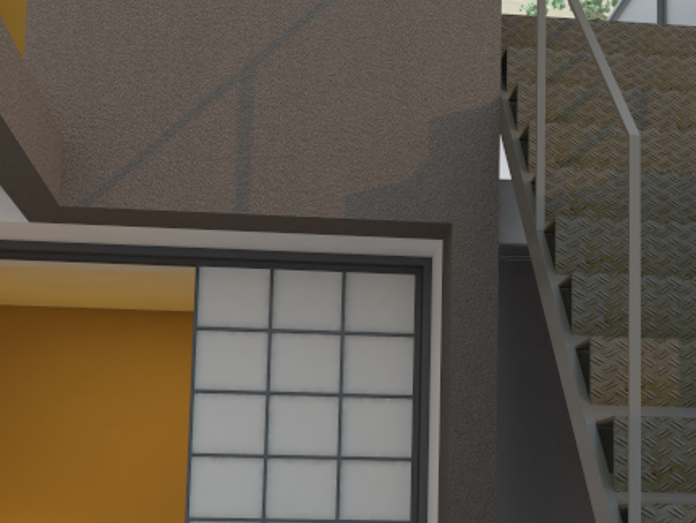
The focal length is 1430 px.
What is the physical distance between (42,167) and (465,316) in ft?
5.16

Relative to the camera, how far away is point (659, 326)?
4.04m

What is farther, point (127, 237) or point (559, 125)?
point (127, 237)

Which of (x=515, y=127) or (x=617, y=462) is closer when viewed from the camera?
(x=617, y=462)

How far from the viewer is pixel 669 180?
4632mm

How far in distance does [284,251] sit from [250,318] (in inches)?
12.4

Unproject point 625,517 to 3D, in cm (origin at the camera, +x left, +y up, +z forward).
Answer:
(-67, -62, 342)

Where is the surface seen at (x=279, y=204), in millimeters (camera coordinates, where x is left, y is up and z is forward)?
(248, 205, 5279)

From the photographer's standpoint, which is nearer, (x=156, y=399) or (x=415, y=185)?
(x=415, y=185)

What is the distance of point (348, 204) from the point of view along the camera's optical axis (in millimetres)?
5297

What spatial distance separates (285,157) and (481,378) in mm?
1082

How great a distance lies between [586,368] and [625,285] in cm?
28

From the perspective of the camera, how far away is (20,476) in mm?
8457

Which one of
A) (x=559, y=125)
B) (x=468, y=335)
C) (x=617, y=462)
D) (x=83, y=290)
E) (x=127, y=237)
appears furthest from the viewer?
(x=83, y=290)

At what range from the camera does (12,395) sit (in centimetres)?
854

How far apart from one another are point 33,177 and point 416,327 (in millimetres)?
1842

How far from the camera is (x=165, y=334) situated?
28.4 feet

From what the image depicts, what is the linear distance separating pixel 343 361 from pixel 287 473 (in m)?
0.52

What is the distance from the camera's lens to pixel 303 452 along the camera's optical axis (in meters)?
5.89

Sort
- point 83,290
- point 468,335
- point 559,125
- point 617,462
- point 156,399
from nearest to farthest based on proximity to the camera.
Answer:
point 617,462, point 559,125, point 468,335, point 83,290, point 156,399

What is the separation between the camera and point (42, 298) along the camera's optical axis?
8.37m

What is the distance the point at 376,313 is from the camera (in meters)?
6.02

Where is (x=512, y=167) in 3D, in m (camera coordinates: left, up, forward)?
(-0.58, 0.33, 5.06)
